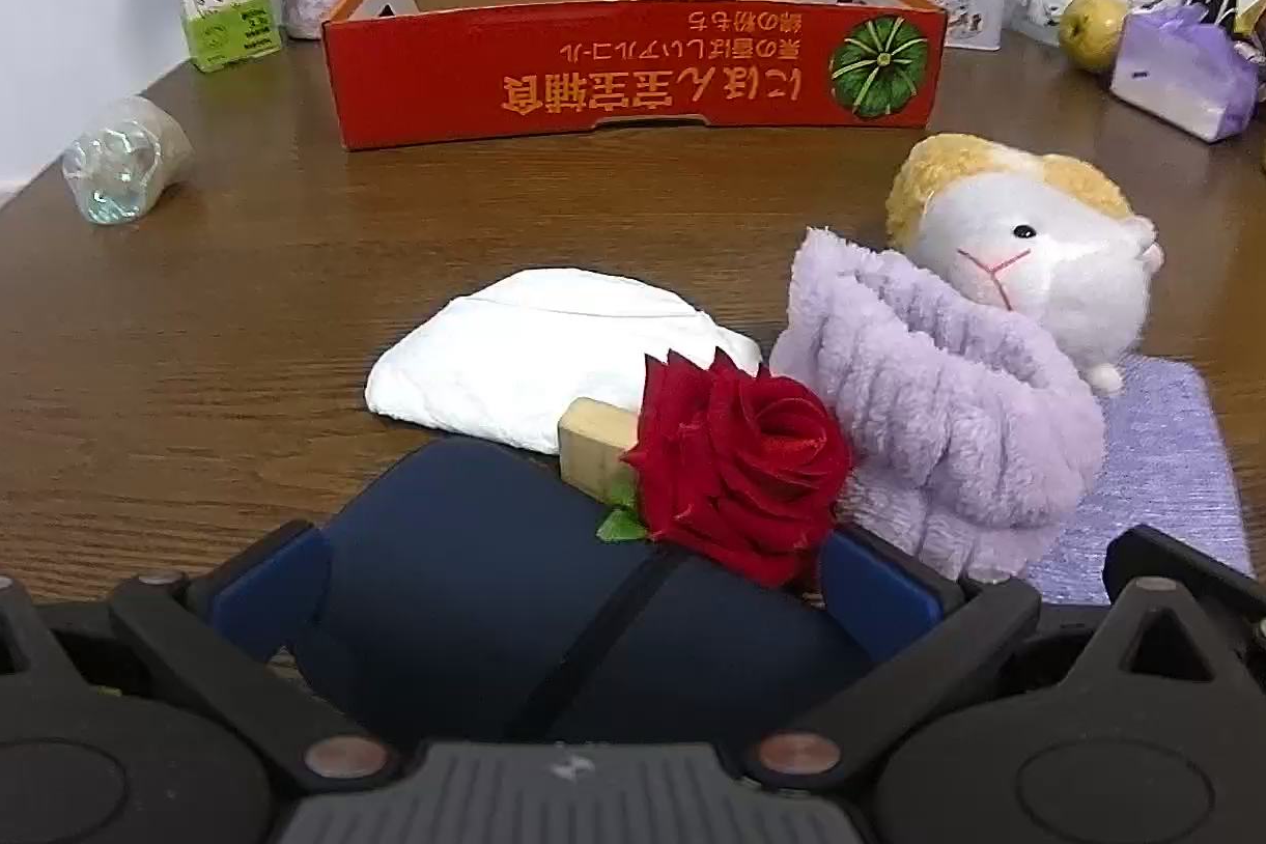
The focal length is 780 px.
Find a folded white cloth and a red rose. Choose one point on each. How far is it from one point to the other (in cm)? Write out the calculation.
Folded white cloth: at (549, 357), depth ≈ 22.5 cm
Red rose: at (734, 463), depth ≈ 15.5 cm
Offset across the image ≈ 4.5 cm
Depth offset = 22.5 − 15.5 = 7.0 cm
Distance = √(offset across the image² + depth offset²) = √(4.5² + 7.0²) = 8.3 cm
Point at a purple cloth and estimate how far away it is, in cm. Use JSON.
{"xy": [1138, 468], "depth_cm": 18.5}
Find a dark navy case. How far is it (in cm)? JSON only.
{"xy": [537, 624], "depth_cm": 13.4}
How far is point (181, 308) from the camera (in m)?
0.28
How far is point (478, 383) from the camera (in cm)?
21.9
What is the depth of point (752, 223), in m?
0.31
